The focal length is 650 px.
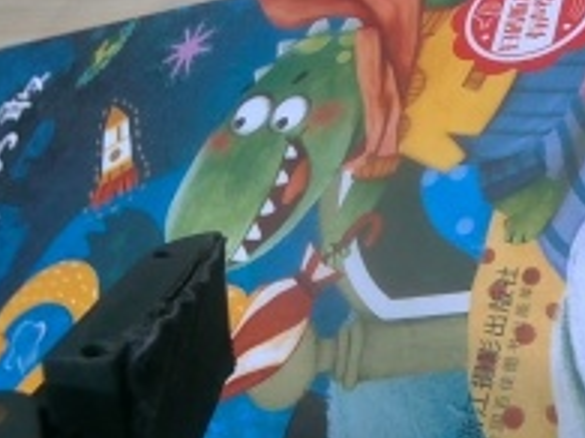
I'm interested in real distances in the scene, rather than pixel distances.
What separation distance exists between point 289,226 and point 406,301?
0.05m

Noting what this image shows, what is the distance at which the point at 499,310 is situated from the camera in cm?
9.8

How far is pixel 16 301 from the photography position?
20.3 centimetres

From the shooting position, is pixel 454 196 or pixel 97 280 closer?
pixel 454 196

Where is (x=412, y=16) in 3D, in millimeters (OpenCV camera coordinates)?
(32, -53, 169)

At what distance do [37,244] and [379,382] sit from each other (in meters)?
0.14

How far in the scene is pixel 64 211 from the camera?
0.21 metres

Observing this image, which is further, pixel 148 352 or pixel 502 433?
pixel 502 433

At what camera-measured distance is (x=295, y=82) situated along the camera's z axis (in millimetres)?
182

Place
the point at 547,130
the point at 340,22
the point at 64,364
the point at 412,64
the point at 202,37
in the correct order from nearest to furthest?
the point at 64,364, the point at 547,130, the point at 412,64, the point at 340,22, the point at 202,37

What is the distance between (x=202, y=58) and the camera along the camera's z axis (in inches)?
8.46

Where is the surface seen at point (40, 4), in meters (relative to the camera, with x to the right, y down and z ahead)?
(-0.120, -0.104, 0.335)

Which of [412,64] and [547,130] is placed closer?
[547,130]

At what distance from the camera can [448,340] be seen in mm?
101

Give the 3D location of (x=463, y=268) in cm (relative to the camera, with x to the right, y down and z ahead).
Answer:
(2.9, 0.8, 10.9)

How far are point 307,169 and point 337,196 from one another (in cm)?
1.8

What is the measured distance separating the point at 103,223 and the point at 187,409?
124 mm

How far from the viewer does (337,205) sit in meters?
0.14

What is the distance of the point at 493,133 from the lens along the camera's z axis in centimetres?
12.6

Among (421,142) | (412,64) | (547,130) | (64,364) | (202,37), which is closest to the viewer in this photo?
(64,364)

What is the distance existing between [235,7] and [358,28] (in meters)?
0.06

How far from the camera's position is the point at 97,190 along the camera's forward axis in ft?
0.69

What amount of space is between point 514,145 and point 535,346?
1.70 inches
